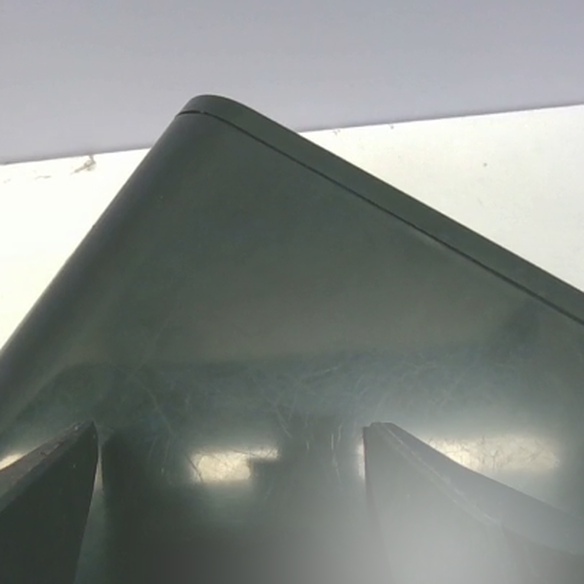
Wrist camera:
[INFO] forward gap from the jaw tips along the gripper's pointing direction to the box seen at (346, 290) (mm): 40
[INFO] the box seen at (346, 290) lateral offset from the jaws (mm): 34 to the right
